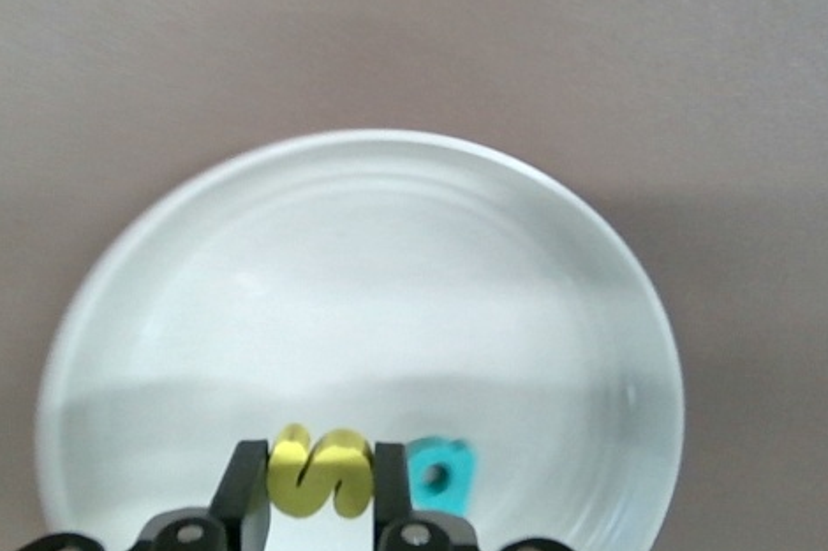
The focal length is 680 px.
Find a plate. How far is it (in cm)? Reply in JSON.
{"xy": [386, 284], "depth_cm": 22.3}
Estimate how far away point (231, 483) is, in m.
0.138
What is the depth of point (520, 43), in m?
0.217
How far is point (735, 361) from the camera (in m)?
0.241
